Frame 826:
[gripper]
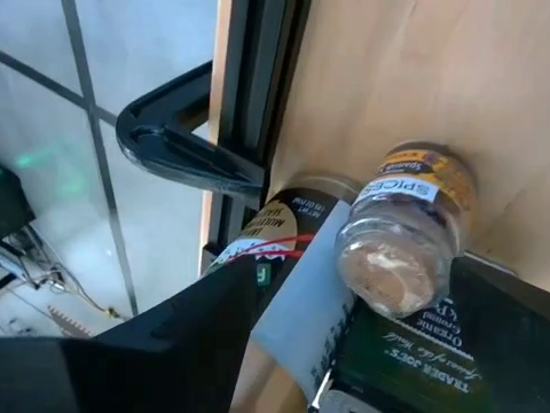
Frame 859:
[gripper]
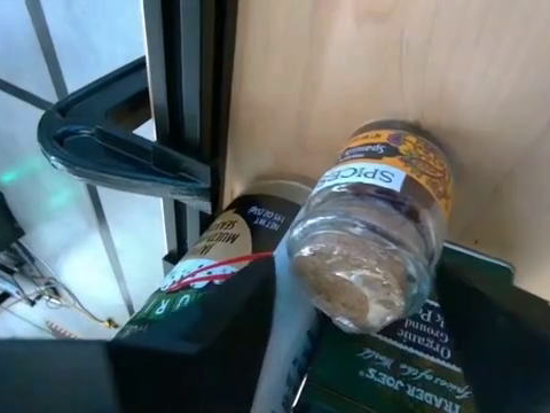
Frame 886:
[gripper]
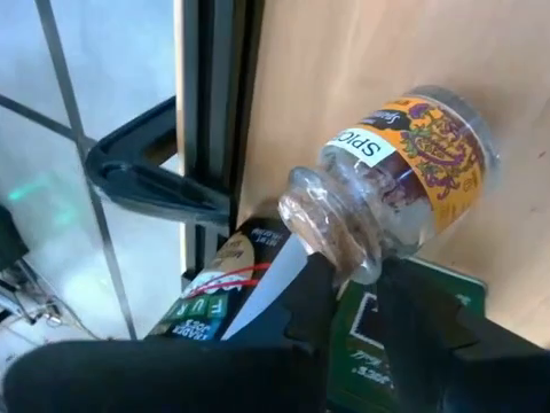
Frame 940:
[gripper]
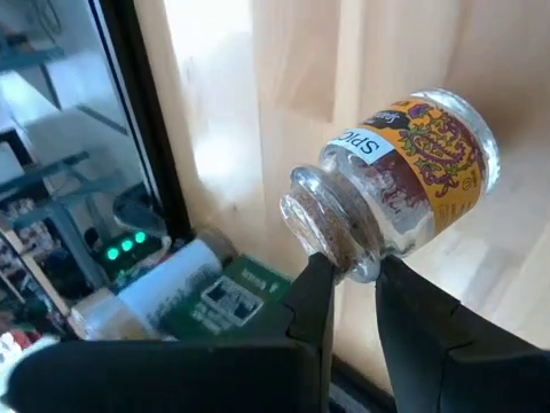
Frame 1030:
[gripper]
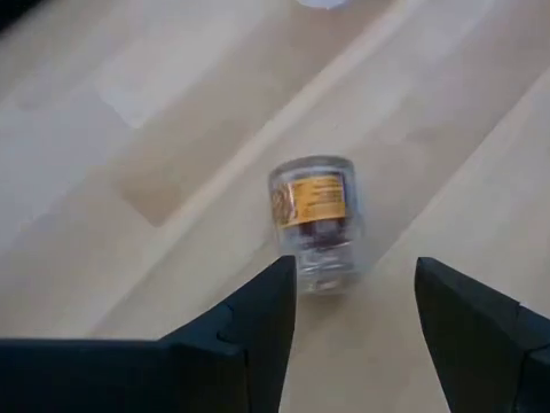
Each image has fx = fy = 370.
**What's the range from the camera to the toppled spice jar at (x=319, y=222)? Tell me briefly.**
156 mm or so.

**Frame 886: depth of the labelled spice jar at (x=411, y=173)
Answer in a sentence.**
It's 99 mm away.

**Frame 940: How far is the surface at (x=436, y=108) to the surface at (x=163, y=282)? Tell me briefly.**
Approximately 225 mm.

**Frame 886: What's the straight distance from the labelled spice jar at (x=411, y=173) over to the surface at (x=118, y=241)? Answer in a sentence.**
That's roughly 2261 mm.

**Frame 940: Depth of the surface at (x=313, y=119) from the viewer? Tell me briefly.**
Roughly 175 mm from the viewpoint.

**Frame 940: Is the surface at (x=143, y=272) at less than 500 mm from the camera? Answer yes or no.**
Yes

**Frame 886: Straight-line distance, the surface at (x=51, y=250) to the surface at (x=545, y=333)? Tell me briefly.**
Straight line: 3064 mm.

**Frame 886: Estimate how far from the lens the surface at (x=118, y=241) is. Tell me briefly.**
Around 2161 mm.

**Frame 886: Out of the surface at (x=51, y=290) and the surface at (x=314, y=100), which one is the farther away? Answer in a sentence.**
It would be the surface at (x=51, y=290).

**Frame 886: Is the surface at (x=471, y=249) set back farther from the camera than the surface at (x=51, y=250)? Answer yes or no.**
No

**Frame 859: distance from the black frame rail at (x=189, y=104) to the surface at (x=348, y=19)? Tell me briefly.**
About 59 mm, straight-line.

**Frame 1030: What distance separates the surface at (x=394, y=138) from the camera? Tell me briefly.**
Somewhere near 201 mm.

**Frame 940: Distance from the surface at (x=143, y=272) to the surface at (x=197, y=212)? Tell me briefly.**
64 mm

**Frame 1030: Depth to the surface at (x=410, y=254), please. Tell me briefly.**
Approximately 187 mm.

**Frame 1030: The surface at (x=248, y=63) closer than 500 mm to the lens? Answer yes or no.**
Yes

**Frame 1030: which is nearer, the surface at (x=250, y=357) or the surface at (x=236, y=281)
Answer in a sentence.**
The surface at (x=250, y=357) is nearer the lens.

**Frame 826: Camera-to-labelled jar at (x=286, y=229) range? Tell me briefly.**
About 148 mm.

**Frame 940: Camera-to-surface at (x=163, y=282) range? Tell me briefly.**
Somewhere near 274 mm.

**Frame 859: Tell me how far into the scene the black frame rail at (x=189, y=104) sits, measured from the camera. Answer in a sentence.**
The black frame rail at (x=189, y=104) sits about 131 mm away.

